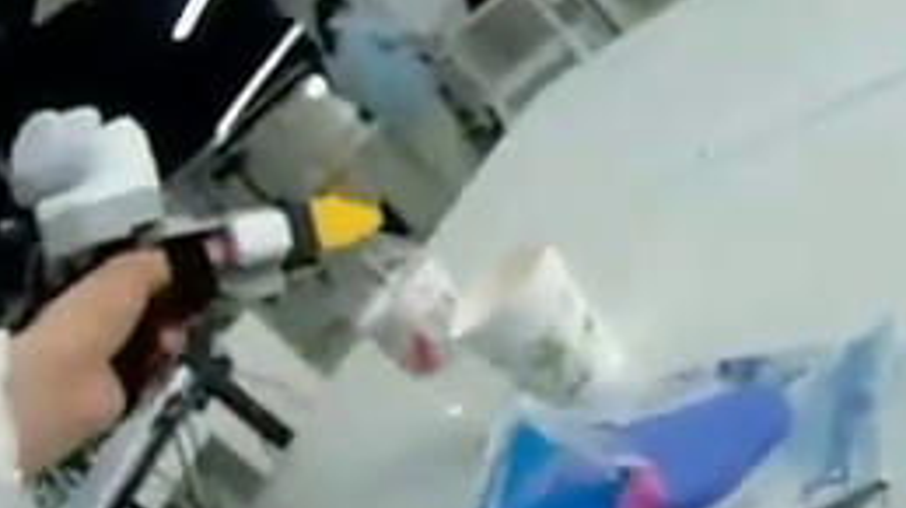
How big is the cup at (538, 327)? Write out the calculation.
True span ≈ 8.8 cm
Opposite edges: (487, 276), (594, 383)
Apparent span = √((594 − 487)² + (383 − 276)²) = 151 px
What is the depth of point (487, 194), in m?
0.977
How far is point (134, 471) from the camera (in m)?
0.629
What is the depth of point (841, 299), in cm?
33.0
